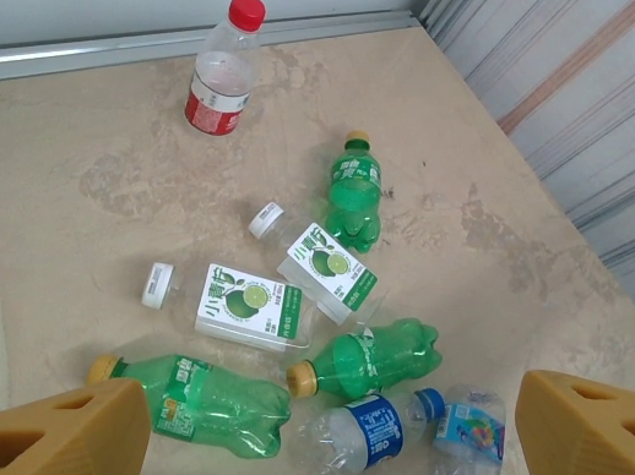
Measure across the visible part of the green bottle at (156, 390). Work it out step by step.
Real size ≈ 15.6 cm
Edge pixels: (89, 371), (280, 426)
Size in the image = sqrt((280 - 89)^2 + (426 - 371)^2) = 199 px
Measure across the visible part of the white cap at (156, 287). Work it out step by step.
Real size ≈ 4.0 cm
Edge pixels: (149, 307), (165, 263)
Size in the image = sqrt((165 - 149)^2 + (307 - 263)^2) = 47 px
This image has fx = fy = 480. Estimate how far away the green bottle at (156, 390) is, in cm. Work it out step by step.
Distance from the camera = focal length * real size / size in the image = 480 * 15.6 / 199 = 37.6 cm
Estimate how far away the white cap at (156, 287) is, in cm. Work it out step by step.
Distance from the camera = focal length * real size / size in the image = 480 * 4.0 / 47 = 40.9 cm
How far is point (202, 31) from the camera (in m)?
0.656
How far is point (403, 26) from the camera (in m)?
0.868
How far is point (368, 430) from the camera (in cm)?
41.2
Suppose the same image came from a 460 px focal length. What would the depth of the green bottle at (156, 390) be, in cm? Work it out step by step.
Distance from the camera = focal length * real size / size in the image = 460 * 15.6 / 199 = 36.1 cm
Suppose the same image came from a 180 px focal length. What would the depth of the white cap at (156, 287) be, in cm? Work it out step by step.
Distance from the camera = focal length * real size / size in the image = 180 * 4.0 / 47 = 15.3 cm
